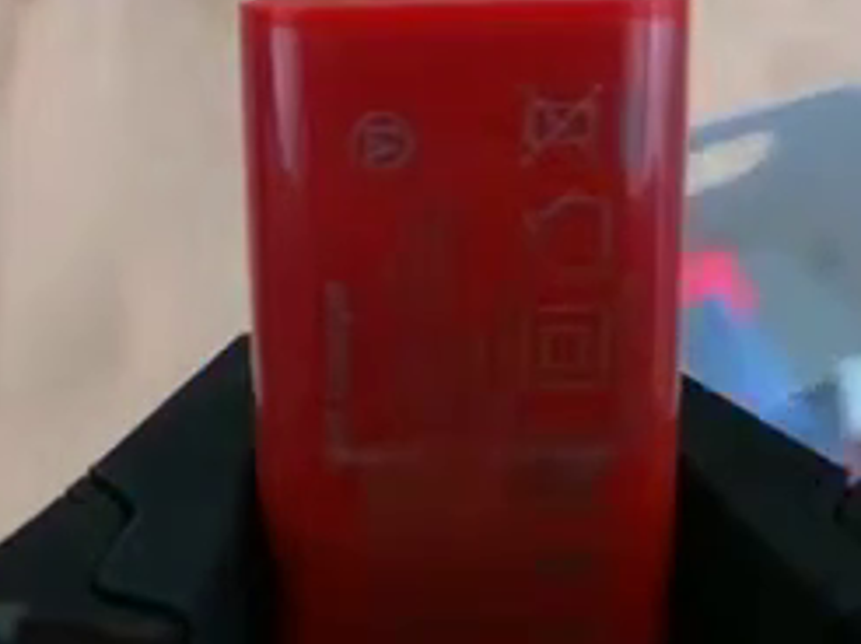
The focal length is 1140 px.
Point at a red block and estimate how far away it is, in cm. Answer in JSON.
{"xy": [463, 106], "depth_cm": 6.5}
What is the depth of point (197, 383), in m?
0.09
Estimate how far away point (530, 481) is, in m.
0.07
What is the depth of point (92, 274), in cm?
40.9
